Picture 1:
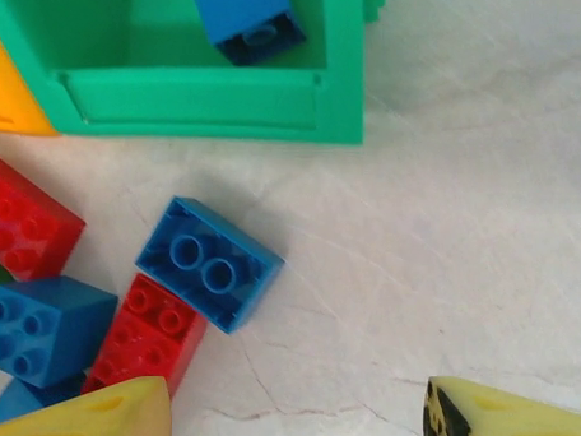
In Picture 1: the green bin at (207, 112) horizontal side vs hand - left
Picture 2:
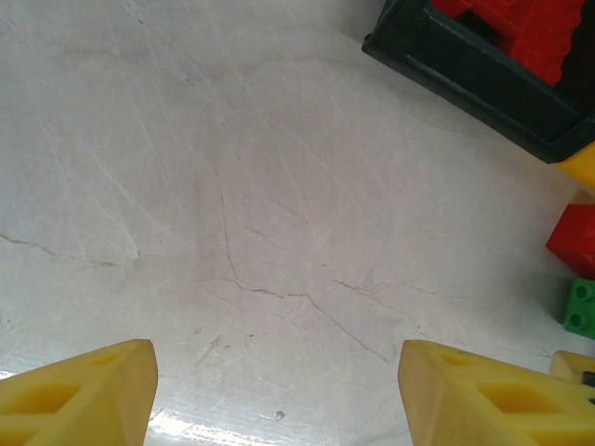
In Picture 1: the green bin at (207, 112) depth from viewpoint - 17 cm
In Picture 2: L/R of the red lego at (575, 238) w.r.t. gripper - right
